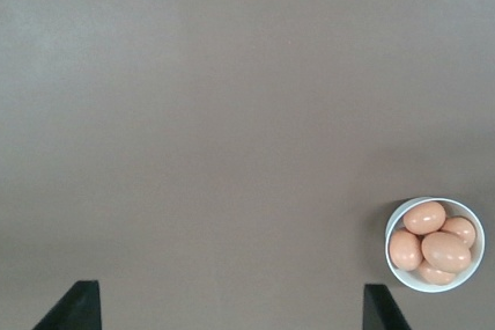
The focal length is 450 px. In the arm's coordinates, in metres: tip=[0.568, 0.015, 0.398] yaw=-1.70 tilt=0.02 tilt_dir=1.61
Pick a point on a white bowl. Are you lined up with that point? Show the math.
White bowl: pixel (409, 278)
Going straight down, the gripper lands at: (259, 140)
Offset right in the image ≈ 0.182 m
Offset up in the image ≈ -0.167 m
Image right, in the arm's axes = (cos(yaw), sin(yaw)) = (cos(-1.70), sin(-1.70)) = (-0.129, -0.992)
Image up, in the arm's axes = (-sin(yaw), cos(yaw)) = (0.992, -0.129)
Move = offset right × image right + offset up × image up = 0.182 × (-0.129, -0.992) + (-0.167) × (0.992, -0.129) = (-0.189, -0.159) m
Goal = tip + move = (0.568, 0.015) + (-0.189, -0.159) = (0.379, -0.144) m
Distance to move = √((-0.189)² + (-0.159)²) = 0.247 m
Lined up (within 0.02 m)? 0.247 ≥ 0.02, so no
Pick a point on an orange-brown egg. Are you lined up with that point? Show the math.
Orange-brown egg: pixel (405, 250)
Going straight down, the gripper lands at: (259, 140)
Offset right in the image ≈ 0.173 m
Offset up in the image ≈ -0.127 m
Image right, in the arm's axes = (cos(yaw), sin(yaw)) = (cos(-1.70), sin(-1.70)) = (-0.129, -0.992)
Image up, in the arm's axes = (-sin(yaw), cos(yaw)) = (0.992, -0.129)
Move = offset right × image right + offset up × image up = 0.173 × (-0.129, -0.992) + (-0.127) × (0.992, -0.129) = (-0.148, -0.155) m
Goal = tip + move = (0.568, 0.015) + (-0.148, -0.155) = (0.420, -0.140) m
Distance to move = √((-0.148)² + (-0.155)²) = 0.214 m
Lined up (within 0.02 m)? 0.214 ≥ 0.02, so no
